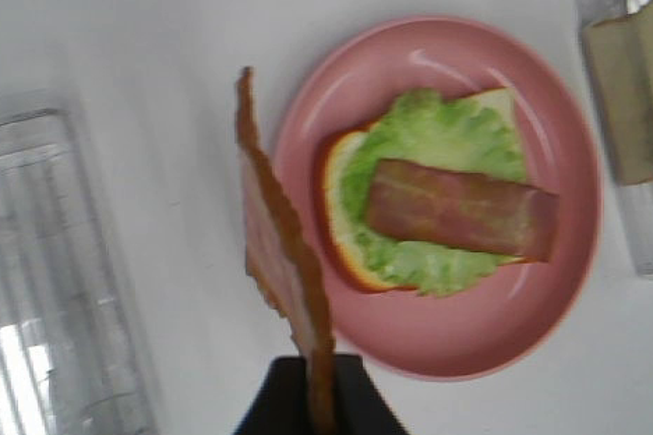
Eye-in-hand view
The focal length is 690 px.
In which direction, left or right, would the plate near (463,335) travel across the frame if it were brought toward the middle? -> left
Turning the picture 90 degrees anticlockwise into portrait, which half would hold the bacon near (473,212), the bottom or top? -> top
